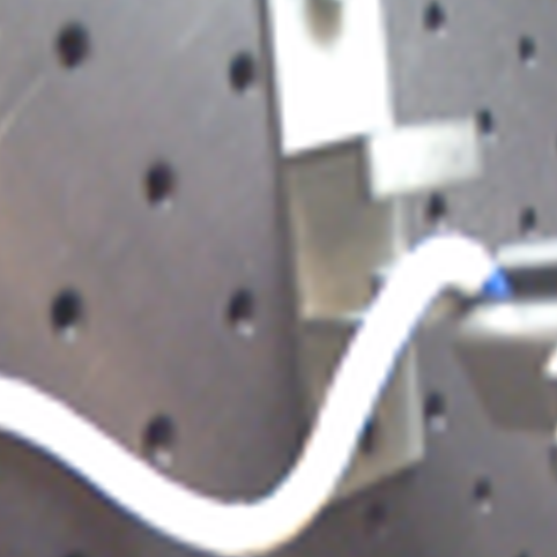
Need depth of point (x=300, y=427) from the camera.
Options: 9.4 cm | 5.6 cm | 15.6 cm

15.6 cm

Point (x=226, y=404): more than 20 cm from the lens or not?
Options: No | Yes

No

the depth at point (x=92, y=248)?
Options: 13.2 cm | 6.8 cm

13.2 cm

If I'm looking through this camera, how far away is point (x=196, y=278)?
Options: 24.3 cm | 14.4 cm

14.4 cm

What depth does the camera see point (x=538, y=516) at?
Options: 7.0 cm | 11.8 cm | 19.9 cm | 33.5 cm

19.9 cm

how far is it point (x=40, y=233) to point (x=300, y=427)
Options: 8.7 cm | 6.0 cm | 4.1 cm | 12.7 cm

6.0 cm

